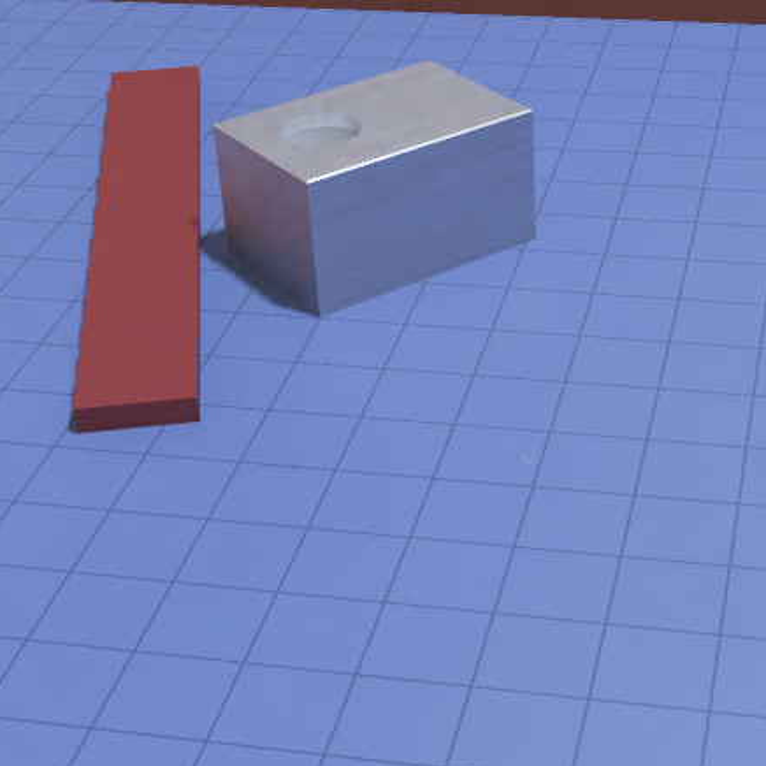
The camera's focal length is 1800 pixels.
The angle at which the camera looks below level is 31°.
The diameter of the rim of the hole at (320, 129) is 0.8 inches.
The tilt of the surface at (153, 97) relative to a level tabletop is 0°.
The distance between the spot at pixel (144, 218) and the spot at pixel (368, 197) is 2.8 inches.
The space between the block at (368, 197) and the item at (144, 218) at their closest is 0.3 inches.
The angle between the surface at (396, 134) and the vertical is 90°.
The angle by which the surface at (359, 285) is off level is 90°.
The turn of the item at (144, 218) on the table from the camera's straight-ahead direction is 3°.
